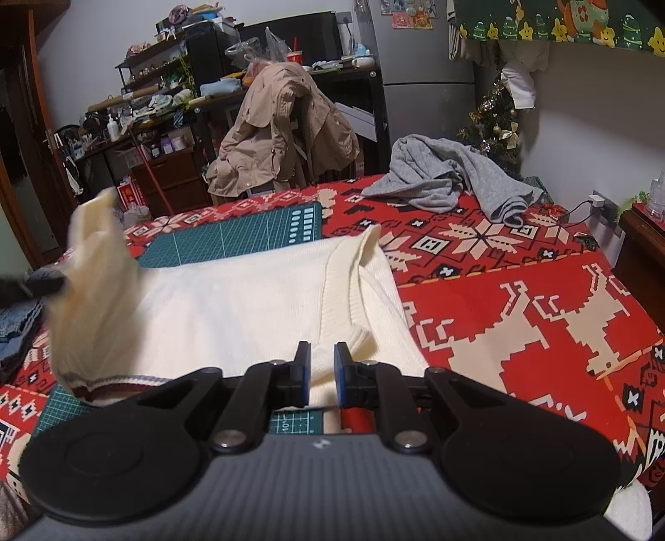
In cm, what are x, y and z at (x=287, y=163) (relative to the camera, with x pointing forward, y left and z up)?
(103.8, 11.4, 38.9)

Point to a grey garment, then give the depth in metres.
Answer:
[449,178], 0.399 metres

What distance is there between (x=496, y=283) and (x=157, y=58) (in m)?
2.399

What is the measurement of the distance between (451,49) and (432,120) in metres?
0.406

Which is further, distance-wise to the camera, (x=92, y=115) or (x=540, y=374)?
(x=92, y=115)

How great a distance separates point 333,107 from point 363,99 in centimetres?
53.9

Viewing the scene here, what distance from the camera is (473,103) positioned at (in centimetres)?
128.5

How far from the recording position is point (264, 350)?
225mm

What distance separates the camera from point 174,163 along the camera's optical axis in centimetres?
166.7

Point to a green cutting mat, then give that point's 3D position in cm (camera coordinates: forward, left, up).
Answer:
(233, 239), at (42.8, 12.4, 4.9)

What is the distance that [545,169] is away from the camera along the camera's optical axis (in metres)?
0.981

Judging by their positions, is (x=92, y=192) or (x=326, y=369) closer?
(x=326, y=369)

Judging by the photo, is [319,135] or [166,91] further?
[166,91]

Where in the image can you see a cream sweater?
(249, 300)

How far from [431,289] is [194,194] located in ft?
6.015

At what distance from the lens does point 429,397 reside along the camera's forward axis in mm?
77

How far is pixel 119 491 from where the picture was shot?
34 millimetres

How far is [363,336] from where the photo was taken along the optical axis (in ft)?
0.693

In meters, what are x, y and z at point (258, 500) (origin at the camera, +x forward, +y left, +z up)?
(0.039, 0.010, -0.037)

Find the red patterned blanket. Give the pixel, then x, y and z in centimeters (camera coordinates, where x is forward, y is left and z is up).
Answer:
[519, 300], at (23.3, -17.7, -2.3)

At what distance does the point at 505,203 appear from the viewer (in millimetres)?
332
